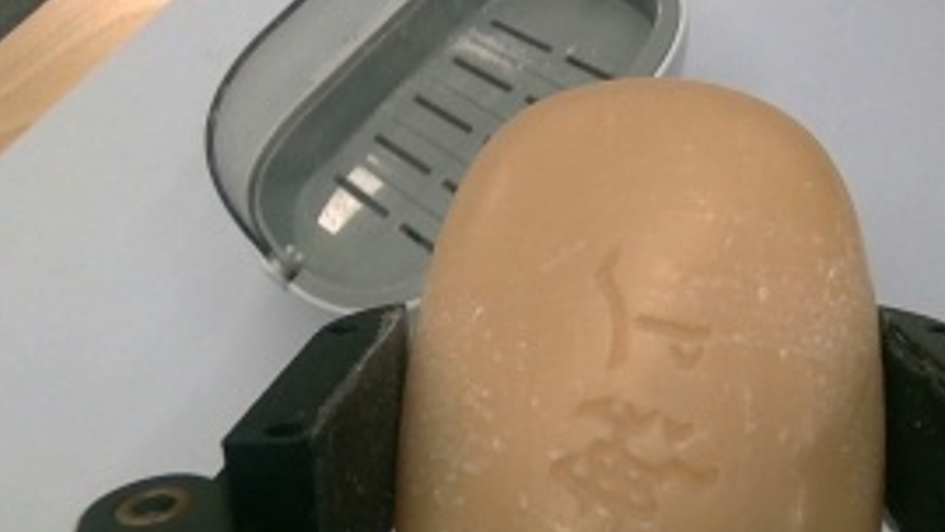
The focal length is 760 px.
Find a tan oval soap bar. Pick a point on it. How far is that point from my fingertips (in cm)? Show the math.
Where the fingertips would meet: pixel (618, 345), depth ~ 10.8 cm
Tan oval soap bar: pixel (642, 442), depth ~ 7.3 cm
Forward = object depth - fingertip depth = 7.3 - 10.8 = -3.5 cm
Right of the fingertips ~ 0.1 cm
Down from the fingertips ~ 1.1 cm
Total distance = sqrt(forward**2 + right**2 + down**2) = sqrt((-3.5)**2 + 0.1**2 + 1.1**2) = 3.7 cm
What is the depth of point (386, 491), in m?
0.089
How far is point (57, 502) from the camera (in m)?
0.224
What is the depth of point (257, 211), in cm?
19.1
